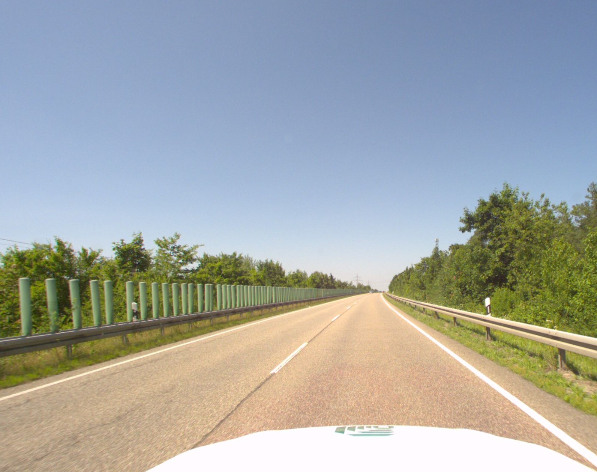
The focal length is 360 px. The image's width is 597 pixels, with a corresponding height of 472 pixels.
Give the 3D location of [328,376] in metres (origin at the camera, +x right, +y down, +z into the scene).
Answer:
(0.53, 2.43, 6.14)

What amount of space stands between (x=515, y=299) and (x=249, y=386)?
14.8 meters

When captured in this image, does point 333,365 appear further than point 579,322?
No

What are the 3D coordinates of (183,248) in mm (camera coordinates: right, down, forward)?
(-9879, 1242, 34769)

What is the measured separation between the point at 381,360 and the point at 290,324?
10033mm

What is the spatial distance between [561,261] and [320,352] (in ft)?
39.7

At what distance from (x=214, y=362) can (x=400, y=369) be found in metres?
4.11

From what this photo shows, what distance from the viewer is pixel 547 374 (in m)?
5.31

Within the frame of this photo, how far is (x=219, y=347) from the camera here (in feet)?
33.7

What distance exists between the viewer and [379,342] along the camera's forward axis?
9843mm

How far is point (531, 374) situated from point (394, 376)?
7.65 ft

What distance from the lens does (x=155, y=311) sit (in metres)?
13.1

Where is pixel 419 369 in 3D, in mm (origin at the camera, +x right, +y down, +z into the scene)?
(2259, 2449, 6299)

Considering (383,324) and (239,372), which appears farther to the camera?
(383,324)

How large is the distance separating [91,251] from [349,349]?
74.6ft

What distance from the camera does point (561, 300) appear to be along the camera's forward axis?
1170cm

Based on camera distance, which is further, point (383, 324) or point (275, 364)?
point (383, 324)

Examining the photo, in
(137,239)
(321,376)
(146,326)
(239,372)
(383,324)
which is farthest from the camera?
(137,239)

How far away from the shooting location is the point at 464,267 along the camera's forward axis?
24.9m

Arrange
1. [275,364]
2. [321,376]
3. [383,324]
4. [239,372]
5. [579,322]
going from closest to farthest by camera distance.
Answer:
1. [321,376]
2. [239,372]
3. [275,364]
4. [579,322]
5. [383,324]

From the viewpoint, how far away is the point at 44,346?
8.46 m

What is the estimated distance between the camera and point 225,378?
6.41m

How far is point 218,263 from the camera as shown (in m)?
43.2
